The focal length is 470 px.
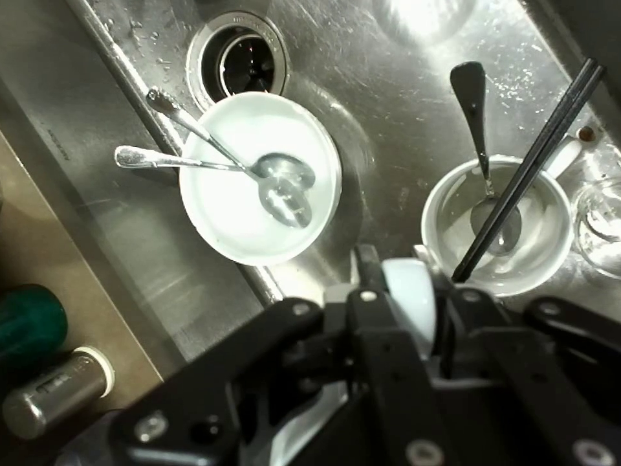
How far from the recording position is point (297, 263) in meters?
0.526

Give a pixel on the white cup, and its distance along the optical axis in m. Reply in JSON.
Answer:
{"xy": [413, 300], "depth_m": 0.136}

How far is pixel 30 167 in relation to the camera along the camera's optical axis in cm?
39.0

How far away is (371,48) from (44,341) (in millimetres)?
390

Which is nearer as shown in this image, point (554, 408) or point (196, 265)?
point (554, 408)

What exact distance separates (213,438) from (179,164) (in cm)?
41.7

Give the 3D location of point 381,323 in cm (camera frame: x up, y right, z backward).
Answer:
(-2.1, 1.7, -11.2)

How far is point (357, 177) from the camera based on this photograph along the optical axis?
48.7cm

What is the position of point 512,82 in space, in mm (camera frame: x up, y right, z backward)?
(131, 177, -415)

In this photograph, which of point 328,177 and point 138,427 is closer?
point 138,427

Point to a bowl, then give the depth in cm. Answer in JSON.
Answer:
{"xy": [239, 230], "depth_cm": 48.8}

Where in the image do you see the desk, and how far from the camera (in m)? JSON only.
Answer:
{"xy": [39, 245], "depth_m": 0.396}

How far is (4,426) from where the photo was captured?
15.07 inches

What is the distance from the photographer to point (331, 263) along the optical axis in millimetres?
512

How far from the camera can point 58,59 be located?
1.629 feet

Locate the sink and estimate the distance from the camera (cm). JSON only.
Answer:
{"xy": [385, 136], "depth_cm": 46.9}

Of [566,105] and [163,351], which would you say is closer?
[566,105]

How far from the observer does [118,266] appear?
15.95 inches

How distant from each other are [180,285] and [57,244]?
0.112 metres

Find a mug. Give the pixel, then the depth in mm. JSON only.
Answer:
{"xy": [543, 235], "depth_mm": 404}

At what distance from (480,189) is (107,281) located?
331 millimetres

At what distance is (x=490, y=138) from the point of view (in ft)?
1.418
